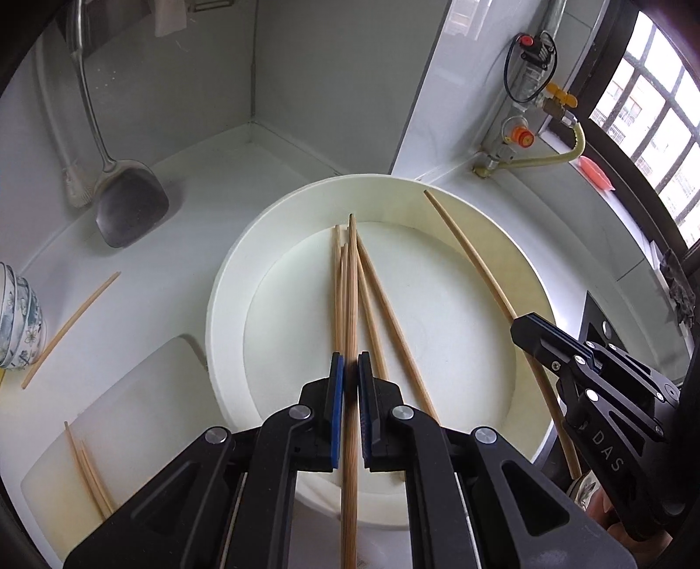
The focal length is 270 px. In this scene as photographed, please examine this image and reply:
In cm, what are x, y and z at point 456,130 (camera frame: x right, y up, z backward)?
(14.2, 21.7, -29.2)

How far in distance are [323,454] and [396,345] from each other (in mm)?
165

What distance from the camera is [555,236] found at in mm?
405

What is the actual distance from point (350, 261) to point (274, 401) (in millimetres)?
132

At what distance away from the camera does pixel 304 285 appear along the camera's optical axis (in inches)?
9.26

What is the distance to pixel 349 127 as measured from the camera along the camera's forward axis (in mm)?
252

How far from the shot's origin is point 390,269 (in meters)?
0.260

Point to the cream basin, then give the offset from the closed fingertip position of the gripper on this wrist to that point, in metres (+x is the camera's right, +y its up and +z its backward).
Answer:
[228, 280], offset (-0.082, 0.042, -0.038)

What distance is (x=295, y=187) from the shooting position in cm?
33.2

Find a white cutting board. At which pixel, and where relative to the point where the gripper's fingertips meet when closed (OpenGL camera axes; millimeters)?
[145,416], offset (-175, -72, -31)

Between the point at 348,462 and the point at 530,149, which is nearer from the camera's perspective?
the point at 348,462

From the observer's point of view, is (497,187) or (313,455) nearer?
(313,455)

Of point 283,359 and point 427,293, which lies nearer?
point 283,359

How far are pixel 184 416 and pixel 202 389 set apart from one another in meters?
0.029

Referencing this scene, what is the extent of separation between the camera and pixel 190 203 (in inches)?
11.51

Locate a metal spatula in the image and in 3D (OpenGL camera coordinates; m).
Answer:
[127,206], at (-0.248, 0.096, -0.211)

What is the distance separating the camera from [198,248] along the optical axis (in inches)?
10.34

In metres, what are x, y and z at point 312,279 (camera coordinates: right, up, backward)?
(-0.034, 0.012, -0.240)

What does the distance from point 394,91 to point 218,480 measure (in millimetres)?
277

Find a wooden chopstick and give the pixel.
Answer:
(350, 280)

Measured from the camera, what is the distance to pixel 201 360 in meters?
0.201
